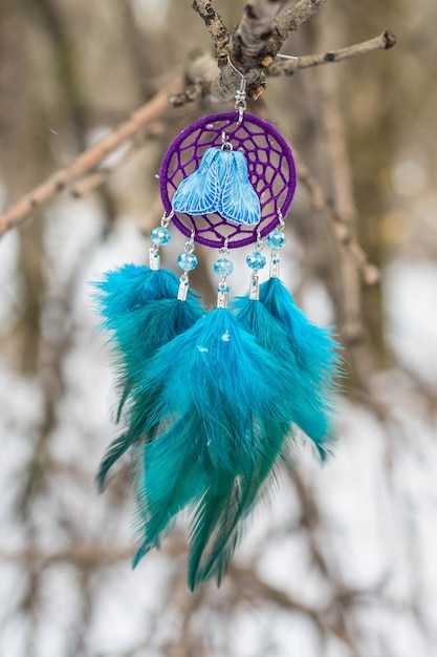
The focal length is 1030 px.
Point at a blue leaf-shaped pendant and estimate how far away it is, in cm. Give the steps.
Pixel: (219, 189)
Edge pixels: (181, 182), (259, 199)
Apparent size = √((259 - 181)² + (199 - 182)²) = 80 px
Actual size ≈ 2.2 cm
Depth = focal length · actual size / apparent size = 1030 · 2.2 / 80 = 28.3 cm
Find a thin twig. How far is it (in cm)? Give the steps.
Pixel: (336, 223)
Edge pixels: (293, 149), (375, 282)
Apparent size = √((375 - 293)² + (282 - 149)²) = 156 px
Actual size ≈ 5.5 cm
Depth = focal length · actual size / apparent size = 1030 · 5.5 / 156 = 36.3 cm
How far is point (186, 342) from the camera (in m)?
0.290
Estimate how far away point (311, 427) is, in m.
0.303
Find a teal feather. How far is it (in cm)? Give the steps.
Pixel: (206, 436)
Edge pixels: (190, 585), (223, 310)
Apparent size = √((223 - 190)² + (585 - 310)²) = 277 px
Actual size ≈ 7.8 cm
Depth = focal length · actual size / apparent size = 1030 · 7.8 / 277 = 29.0 cm
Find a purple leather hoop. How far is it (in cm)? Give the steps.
Pixel: (260, 174)
Edge pixels: (166, 212), (287, 145)
Apparent size = √((287 - 166)² + (212 - 145)²) = 138 px
Actual size ≈ 4.1 cm
Depth = focal length · actual size / apparent size = 1030 · 4.1 / 138 = 30.6 cm
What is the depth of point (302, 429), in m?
0.303
